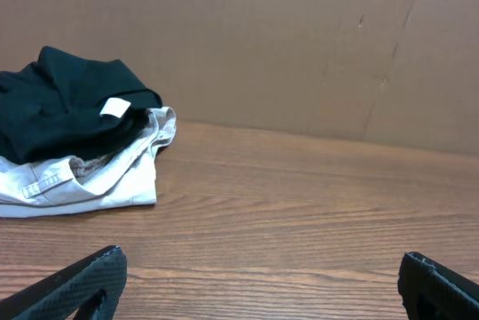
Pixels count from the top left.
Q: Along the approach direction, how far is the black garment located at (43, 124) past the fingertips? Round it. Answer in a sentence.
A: The remaining forward travel before the fingers are even with the black garment located at (43, 124) is 20 centimetres.
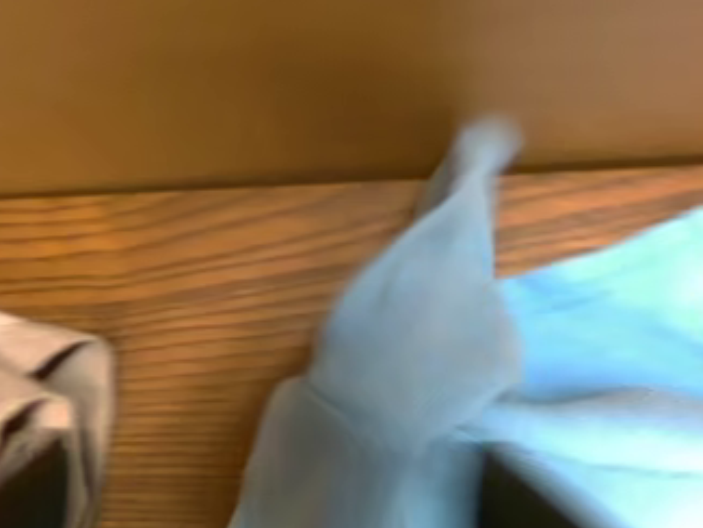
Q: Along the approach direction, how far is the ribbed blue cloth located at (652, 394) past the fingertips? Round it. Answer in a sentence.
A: The remaining forward travel before the fingers are even with the ribbed blue cloth located at (652, 394) is 11 centimetres.
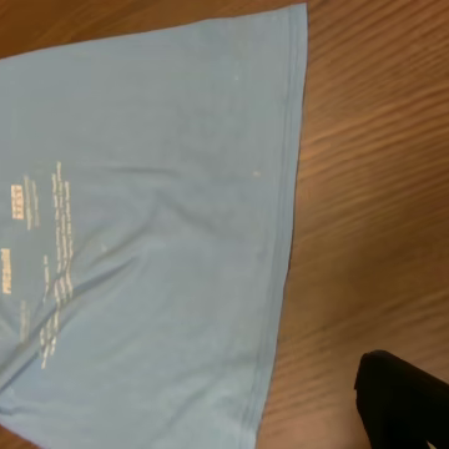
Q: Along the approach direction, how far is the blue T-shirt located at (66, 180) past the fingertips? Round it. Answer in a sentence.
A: The remaining forward travel before the fingers are even with the blue T-shirt located at (66, 180) is 37 centimetres.
